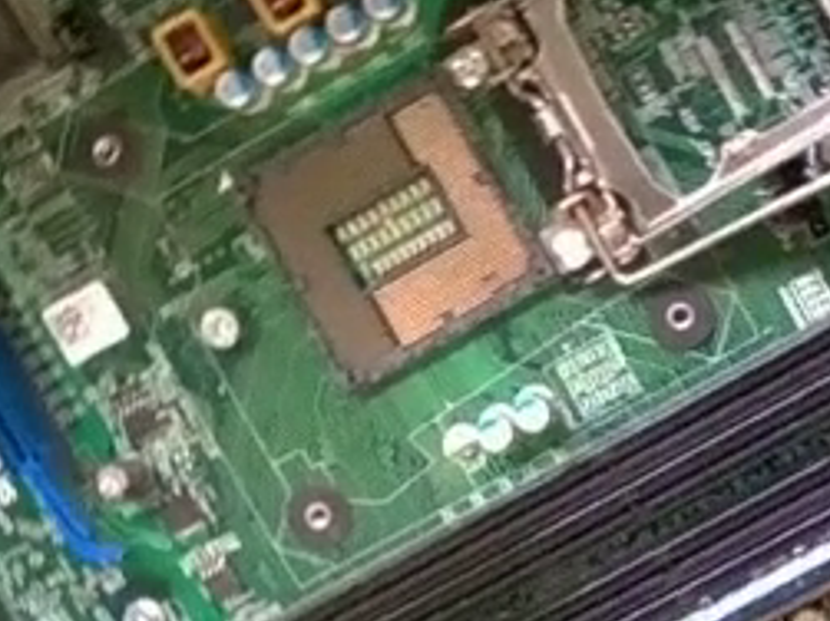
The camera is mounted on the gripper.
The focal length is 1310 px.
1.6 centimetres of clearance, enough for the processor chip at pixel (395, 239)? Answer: no
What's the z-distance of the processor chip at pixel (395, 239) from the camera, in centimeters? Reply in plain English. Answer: Around 23.0 centimetres.
